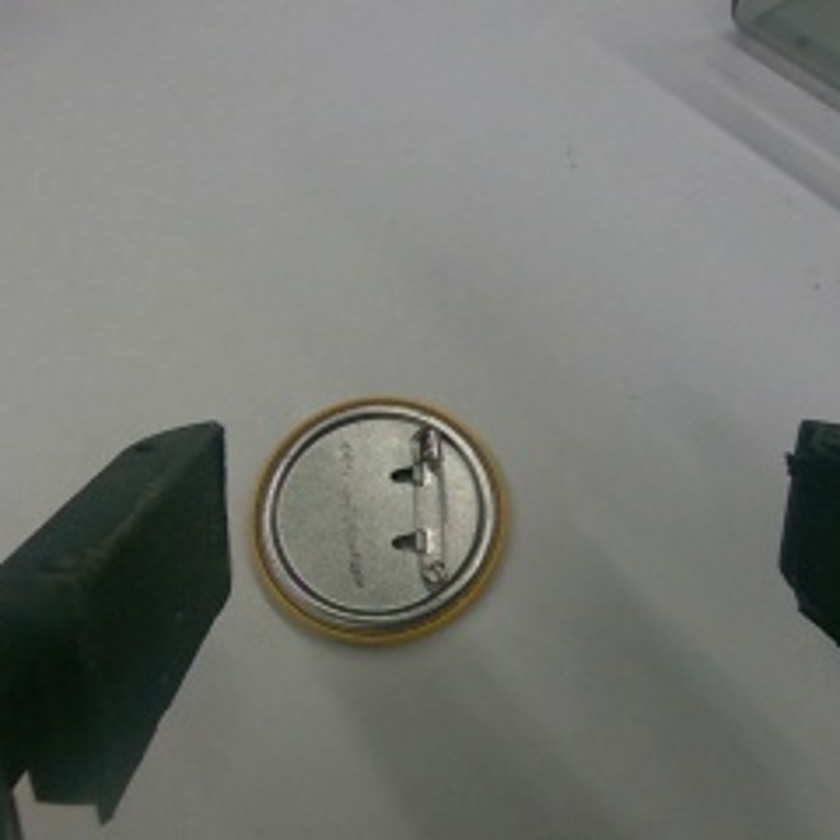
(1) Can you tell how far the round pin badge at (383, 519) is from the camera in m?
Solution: 0.132 m
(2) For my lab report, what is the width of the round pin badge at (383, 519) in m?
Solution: 0.043 m
